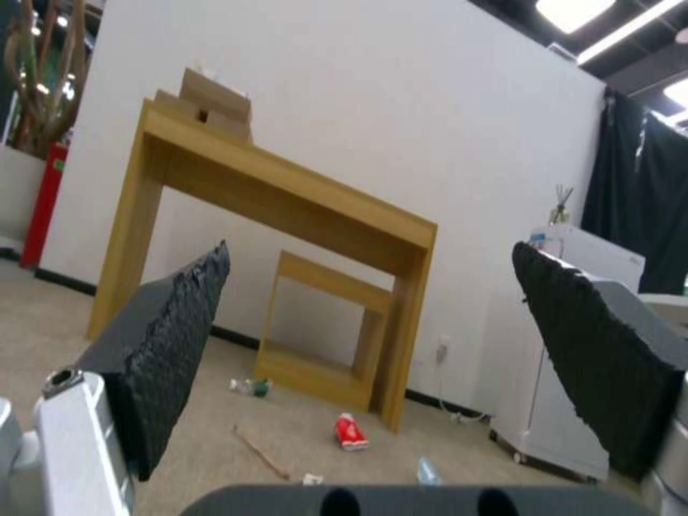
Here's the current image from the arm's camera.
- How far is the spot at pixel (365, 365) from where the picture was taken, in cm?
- Approx. 182.8cm.
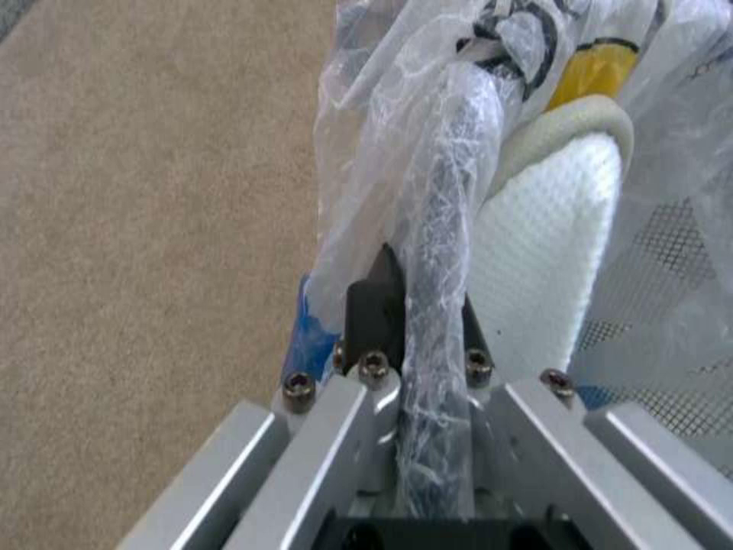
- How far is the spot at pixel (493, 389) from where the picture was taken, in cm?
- Approx. 9.0cm.
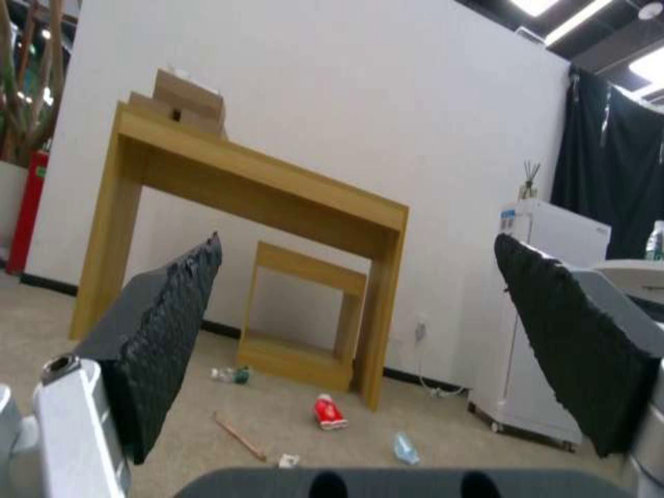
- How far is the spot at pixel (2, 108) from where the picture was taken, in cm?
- Approx. 197.5cm.
